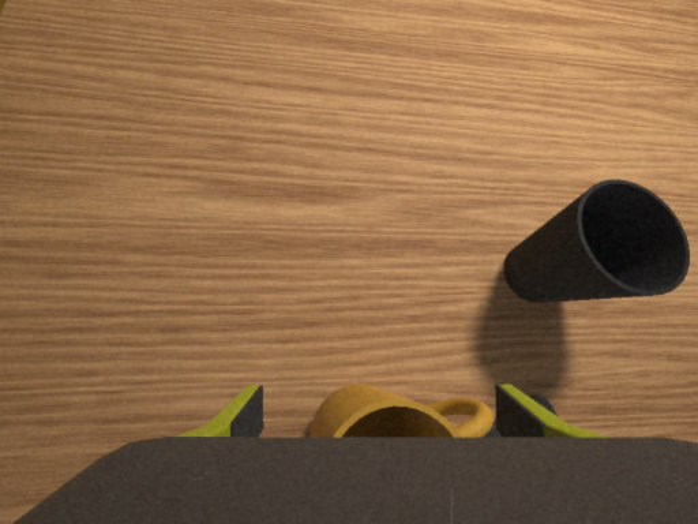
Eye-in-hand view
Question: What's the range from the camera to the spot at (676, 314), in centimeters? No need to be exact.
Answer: 31 cm

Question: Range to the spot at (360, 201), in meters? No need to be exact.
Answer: 0.30 m

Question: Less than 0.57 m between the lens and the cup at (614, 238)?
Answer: yes

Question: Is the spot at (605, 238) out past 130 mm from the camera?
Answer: yes

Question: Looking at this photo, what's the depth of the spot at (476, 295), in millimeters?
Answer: 290 mm

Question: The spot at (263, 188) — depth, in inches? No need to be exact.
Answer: 11 in

